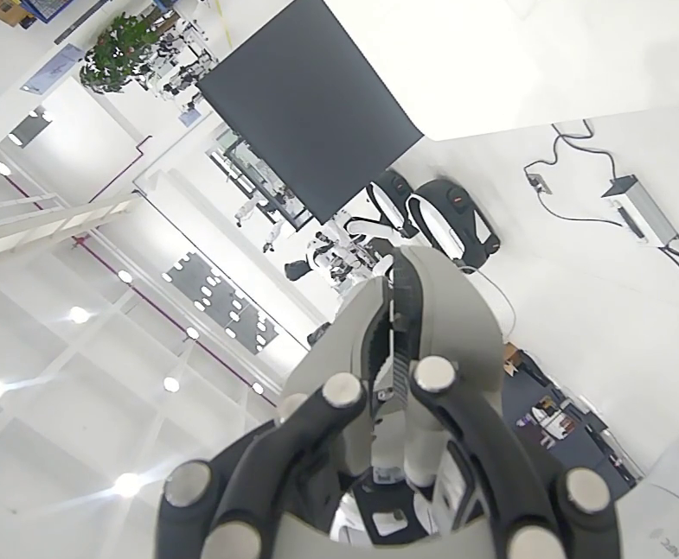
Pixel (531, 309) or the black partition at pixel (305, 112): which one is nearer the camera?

the black partition at pixel (305, 112)

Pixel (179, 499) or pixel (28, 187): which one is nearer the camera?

pixel (179, 499)

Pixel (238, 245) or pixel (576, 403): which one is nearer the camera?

pixel (576, 403)

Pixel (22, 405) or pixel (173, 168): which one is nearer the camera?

pixel (22, 405)

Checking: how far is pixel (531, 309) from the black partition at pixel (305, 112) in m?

2.41 m

